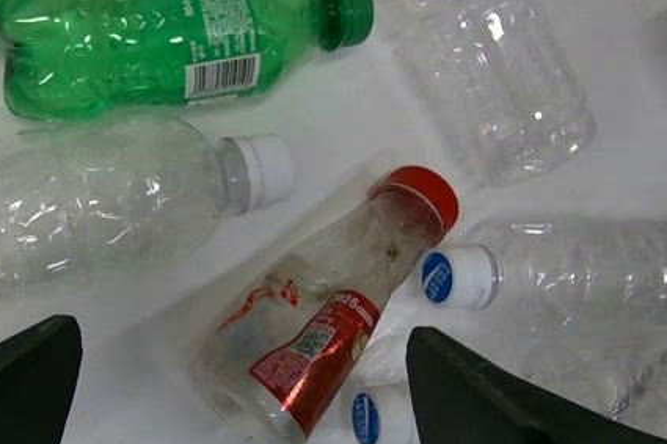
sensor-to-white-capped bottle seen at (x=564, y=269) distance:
303 mm.
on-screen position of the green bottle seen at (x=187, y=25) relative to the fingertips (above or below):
Above.
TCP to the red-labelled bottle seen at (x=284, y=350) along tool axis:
43 mm.
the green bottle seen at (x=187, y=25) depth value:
225 mm.
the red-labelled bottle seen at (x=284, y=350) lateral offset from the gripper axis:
13 mm to the right.
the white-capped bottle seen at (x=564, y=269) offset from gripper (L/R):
153 mm to the right.
